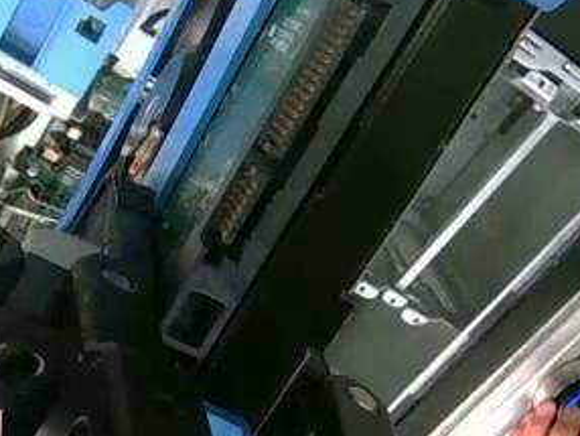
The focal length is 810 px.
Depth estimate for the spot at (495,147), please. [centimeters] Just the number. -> 54.7
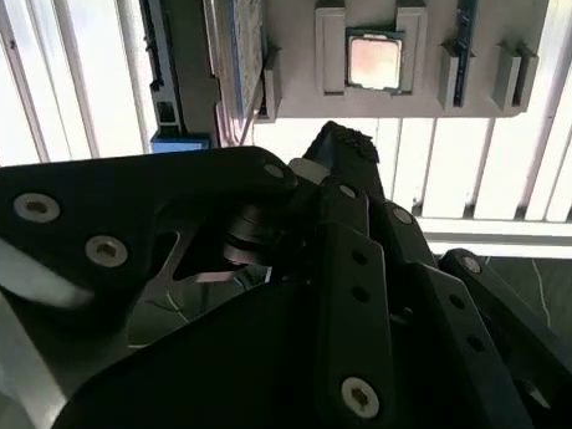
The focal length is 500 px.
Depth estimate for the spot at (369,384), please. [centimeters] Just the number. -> 6.8
